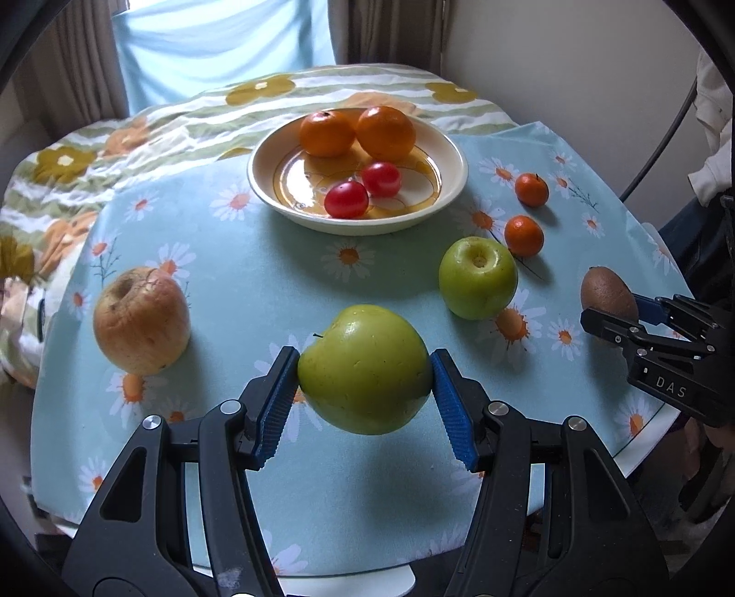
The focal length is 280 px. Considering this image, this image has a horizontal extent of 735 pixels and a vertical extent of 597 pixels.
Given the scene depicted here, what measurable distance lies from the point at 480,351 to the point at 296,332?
0.403ft

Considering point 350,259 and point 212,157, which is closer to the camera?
point 350,259

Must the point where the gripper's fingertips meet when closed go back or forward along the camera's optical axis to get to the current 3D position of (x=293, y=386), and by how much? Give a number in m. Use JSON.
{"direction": "back", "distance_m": 0.028}

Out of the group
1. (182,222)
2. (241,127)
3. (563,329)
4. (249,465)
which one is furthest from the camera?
(241,127)

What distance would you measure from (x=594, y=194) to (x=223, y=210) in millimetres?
460

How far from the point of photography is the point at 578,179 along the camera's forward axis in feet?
0.992

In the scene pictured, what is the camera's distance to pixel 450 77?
1106 mm

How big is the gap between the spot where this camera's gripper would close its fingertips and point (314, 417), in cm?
5.8

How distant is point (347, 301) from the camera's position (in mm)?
193

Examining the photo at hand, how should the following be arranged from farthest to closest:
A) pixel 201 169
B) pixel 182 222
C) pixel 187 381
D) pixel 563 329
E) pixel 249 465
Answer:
pixel 201 169 > pixel 182 222 > pixel 563 329 > pixel 187 381 > pixel 249 465

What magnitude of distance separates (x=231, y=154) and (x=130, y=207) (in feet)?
1.377

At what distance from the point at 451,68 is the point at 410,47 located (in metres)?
0.243

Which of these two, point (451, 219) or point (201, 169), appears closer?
point (451, 219)

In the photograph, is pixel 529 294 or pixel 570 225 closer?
pixel 529 294

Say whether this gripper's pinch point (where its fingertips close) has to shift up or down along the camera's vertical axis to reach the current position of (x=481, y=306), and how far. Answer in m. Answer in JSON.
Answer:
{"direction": "up", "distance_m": 0.019}

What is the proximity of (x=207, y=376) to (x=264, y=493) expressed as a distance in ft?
0.276

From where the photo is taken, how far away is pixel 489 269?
153mm

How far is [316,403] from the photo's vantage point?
0.097 m

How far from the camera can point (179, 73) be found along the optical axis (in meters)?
0.889

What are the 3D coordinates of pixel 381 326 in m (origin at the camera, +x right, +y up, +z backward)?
(0.006, -0.017, -0.103)

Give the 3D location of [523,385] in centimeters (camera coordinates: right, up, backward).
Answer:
(10.7, -7.1, -16.1)

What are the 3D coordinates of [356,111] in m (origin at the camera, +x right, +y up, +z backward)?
(-0.011, 0.196, -0.287)

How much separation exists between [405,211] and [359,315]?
0.486 feet

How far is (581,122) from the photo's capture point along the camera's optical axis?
23.34 inches

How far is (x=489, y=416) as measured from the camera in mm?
71

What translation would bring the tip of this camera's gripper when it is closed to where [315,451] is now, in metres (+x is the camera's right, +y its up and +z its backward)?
(-0.028, -0.063, -0.009)

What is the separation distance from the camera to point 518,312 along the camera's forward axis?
19.1cm
